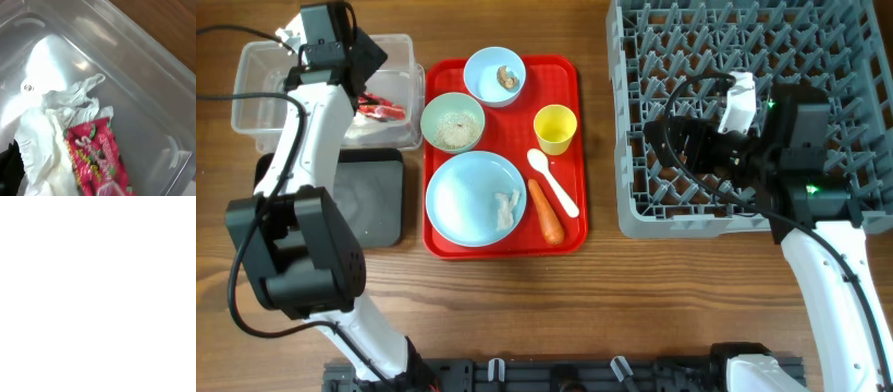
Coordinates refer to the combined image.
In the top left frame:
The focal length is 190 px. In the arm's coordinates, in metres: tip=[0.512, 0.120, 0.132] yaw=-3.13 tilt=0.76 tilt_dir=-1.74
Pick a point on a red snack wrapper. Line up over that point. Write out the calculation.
Red snack wrapper: pixel (99, 155)
Going straight down, the gripper lands at: (94, 153)
Error right in the image: about 0.004 m
Error up in the image: about -0.002 m
Image right, in the arm's axes = (cos(yaw), sin(yaw)) = (cos(-3.13), sin(-3.13)) = (-1.000, -0.012)
Image up, in the arm's axes = (-sin(yaw), cos(yaw)) = (0.012, -1.000)
Move = error right * image right + error up * image up = 0.004 * (-1.000, -0.012) + (-0.002) * (0.012, -1.000) = (-0.004, 0.002) m
Target = tip + move = (0.512, 0.120) + (-0.004, 0.002) = (0.508, 0.122) m
Distance to move = sqrt((-0.004)^2 + 0.002^2) = 0.004 m
Already lined up (within 0.02 m)? 0.004 < 0.02, so yes
